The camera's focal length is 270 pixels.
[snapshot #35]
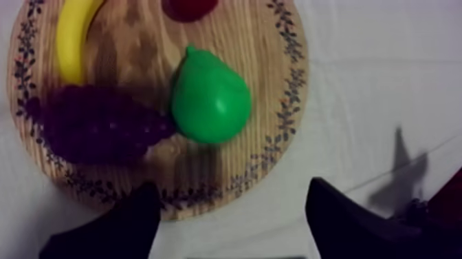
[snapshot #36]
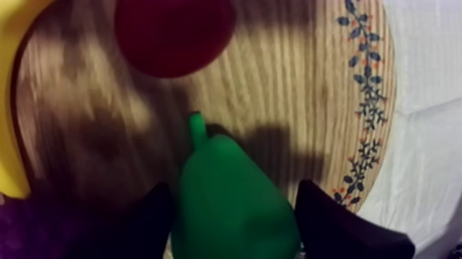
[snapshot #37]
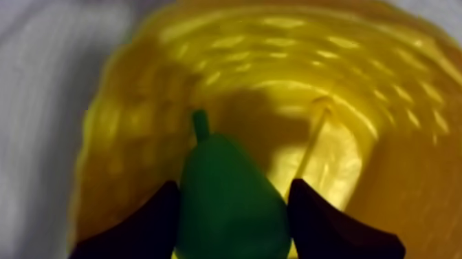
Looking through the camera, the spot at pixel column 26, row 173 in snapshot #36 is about 13.8 centimeters away.
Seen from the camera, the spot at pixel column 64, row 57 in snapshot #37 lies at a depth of 17.6 centimeters.
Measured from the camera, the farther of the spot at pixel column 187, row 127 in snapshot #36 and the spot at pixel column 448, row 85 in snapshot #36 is the spot at pixel column 448, row 85 in snapshot #36.
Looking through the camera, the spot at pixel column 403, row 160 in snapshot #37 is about 15.2 centimeters away.
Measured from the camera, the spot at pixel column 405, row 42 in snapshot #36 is 16.0 centimeters away.
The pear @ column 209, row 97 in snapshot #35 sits 21.0 centimeters from the camera.
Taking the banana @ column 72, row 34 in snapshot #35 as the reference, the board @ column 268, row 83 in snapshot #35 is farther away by 9.1 centimeters.
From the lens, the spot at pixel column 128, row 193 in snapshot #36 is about 15.6 centimeters away.
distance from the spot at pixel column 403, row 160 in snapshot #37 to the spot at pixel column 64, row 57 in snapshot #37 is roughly 26.2 centimeters
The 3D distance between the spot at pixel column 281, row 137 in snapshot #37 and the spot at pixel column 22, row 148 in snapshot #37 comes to 22.3 centimeters.
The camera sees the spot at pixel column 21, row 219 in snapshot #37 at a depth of 19.6 centimeters.
